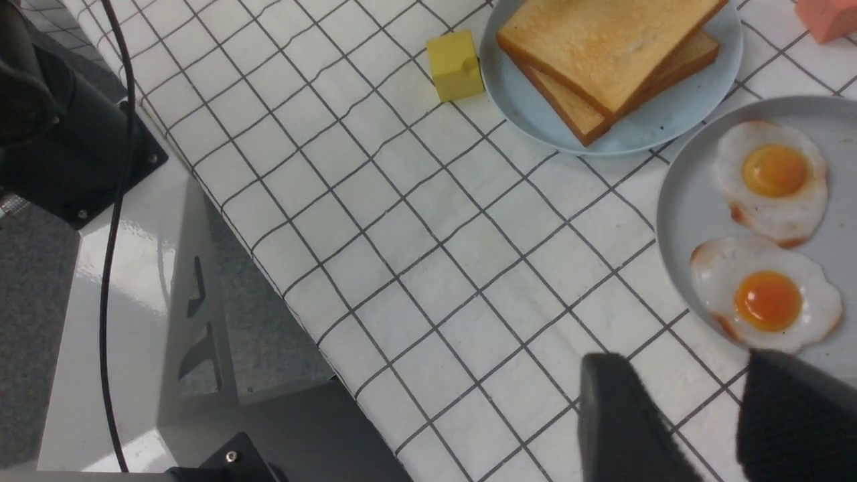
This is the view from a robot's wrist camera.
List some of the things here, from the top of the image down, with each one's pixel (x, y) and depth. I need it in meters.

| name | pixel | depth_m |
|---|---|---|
| toast slice | [702, 50] | 0.434 |
| toast slice | [606, 51] | 0.420 |
| yellow cube | [454, 65] | 0.453 |
| light blue plate | [673, 112] | 0.440 |
| fried egg | [772, 178] | 0.400 |
| gray plate | [691, 212] | 0.412 |
| fried egg | [762, 294] | 0.377 |

